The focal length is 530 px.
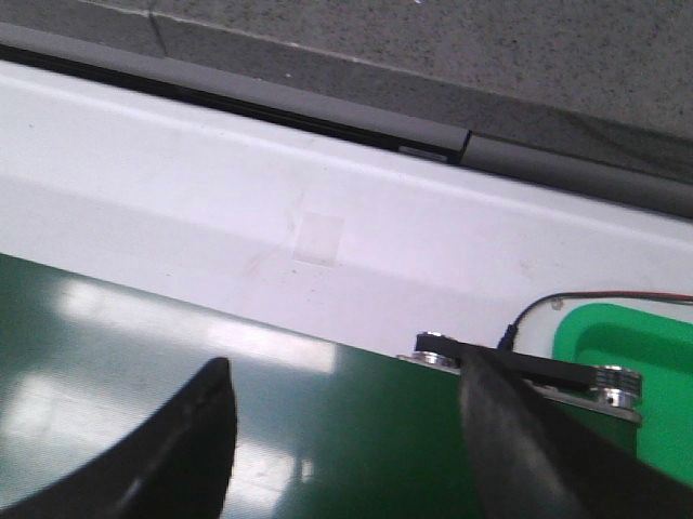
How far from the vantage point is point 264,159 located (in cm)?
40.5

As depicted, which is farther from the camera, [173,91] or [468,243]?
[173,91]

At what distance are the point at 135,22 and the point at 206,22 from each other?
0.149 ft

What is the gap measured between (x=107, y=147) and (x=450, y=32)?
26.1 centimetres

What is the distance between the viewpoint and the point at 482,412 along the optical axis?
10.3cm

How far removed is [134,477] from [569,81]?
33.5cm

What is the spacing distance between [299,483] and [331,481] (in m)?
0.016

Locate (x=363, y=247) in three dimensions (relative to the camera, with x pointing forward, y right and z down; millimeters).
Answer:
(375, 9, -1)

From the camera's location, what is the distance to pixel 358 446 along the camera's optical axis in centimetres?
26.2

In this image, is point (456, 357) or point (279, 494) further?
point (456, 357)

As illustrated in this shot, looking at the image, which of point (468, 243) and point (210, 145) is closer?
point (468, 243)

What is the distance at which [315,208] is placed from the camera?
1.271 ft

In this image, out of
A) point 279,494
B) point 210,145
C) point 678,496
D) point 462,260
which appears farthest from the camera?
point 210,145

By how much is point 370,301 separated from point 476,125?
0.134m

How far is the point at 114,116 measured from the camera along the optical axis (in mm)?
413

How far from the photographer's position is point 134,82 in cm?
43.0

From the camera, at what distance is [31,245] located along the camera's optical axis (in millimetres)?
359

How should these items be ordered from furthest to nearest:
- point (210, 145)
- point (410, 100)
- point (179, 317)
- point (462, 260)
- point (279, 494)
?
point (210, 145) > point (462, 260) > point (410, 100) > point (179, 317) > point (279, 494)

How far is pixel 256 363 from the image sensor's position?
275mm

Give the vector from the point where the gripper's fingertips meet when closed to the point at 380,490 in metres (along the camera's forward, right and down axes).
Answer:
(0.136, 0.014, 0.083)

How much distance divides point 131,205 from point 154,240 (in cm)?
3.4

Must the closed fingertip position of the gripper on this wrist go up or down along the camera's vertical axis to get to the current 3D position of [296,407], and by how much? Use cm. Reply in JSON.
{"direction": "down", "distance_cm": 4.8}

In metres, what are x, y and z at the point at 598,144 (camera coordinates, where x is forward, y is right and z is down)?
(0.335, 0.155, -0.065)

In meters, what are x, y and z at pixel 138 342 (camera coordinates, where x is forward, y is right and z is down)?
(0.277, -0.111, 0.049)

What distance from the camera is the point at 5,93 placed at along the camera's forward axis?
41.9 centimetres

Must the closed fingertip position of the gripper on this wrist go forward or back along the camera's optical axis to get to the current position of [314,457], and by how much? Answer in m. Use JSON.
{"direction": "forward", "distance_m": 0.141}

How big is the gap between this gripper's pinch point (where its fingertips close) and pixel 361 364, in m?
0.163
